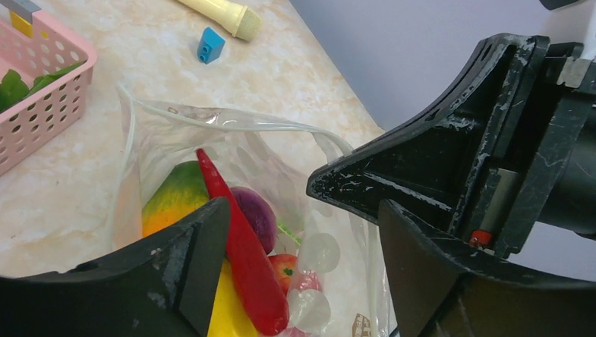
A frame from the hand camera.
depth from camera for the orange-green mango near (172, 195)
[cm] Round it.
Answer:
Around 27 centimetres.
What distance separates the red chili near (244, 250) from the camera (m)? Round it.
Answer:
I'd say 0.24 metres.
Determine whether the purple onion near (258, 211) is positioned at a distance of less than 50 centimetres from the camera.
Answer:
Yes
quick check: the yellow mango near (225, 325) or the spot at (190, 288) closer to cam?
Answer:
The spot at (190, 288) is closer to the camera.
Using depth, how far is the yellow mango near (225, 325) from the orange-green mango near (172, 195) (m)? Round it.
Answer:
The distance is about 0.11 metres.
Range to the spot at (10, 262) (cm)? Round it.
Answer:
Looks like 26 centimetres.
